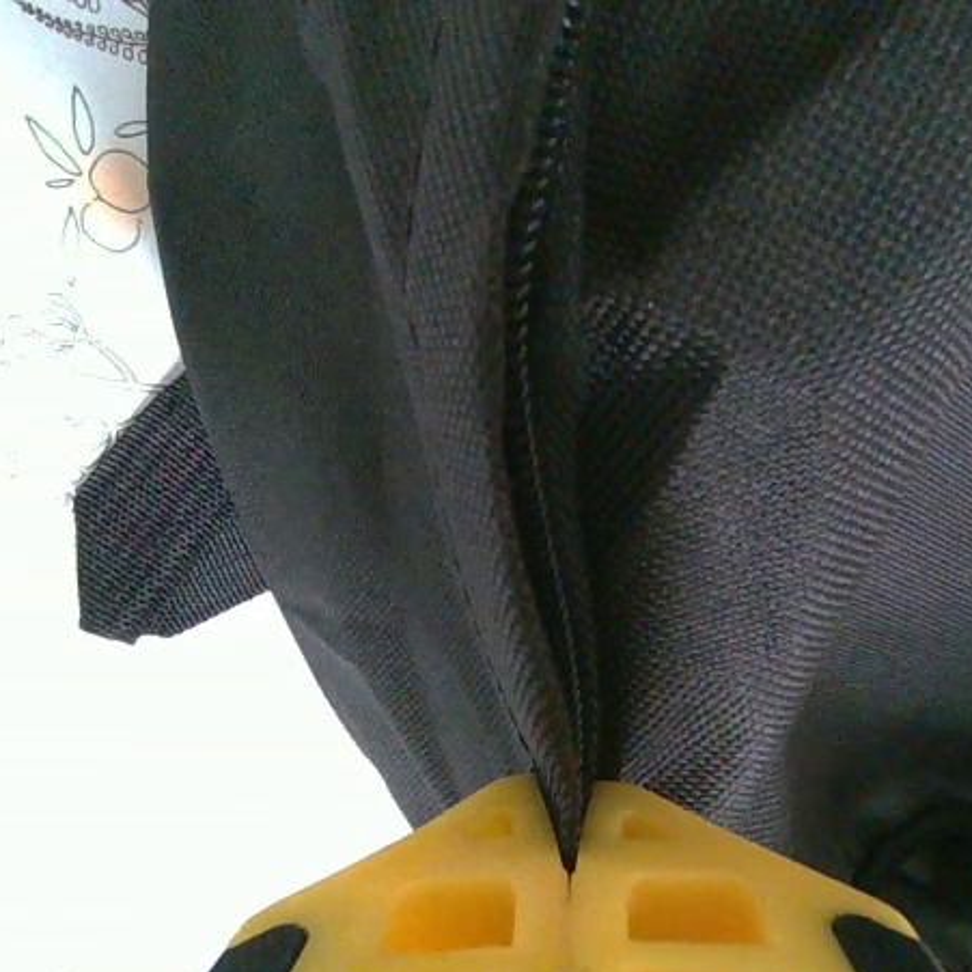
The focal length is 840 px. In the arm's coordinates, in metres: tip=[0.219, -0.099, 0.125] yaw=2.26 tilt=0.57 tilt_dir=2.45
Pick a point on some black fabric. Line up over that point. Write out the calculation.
Black fabric: pixel (164, 561)
Going straight down, the gripper lands at: (405, 654)
Offset right in the picture ≈ -0.026 m
Offset up in the picture ≈ 0.001 m
Picture right, in the arm's axes = (cos(yaw), sin(yaw)) = (cos(2.26), sin(2.26)) = (-0.636, 0.772)
Picture up, in the arm's axes = (-sin(yaw), cos(yaw)) = (-0.772, -0.636)
Move = offset right × picture right + offset up × picture up = -0.026 × (-0.636, 0.772) + 0.001 × (-0.772, -0.636) = (0.016, -0.021) m
Target = tip + move = (0.219, -0.099) + (0.016, -0.021) = (0.235, -0.120) m
Distance to move = √(0.016² + (-0.021)²) = 0.026 m
Lined up to begin with (within 0.02 m)? 0.026 ≥ 0.02, so no
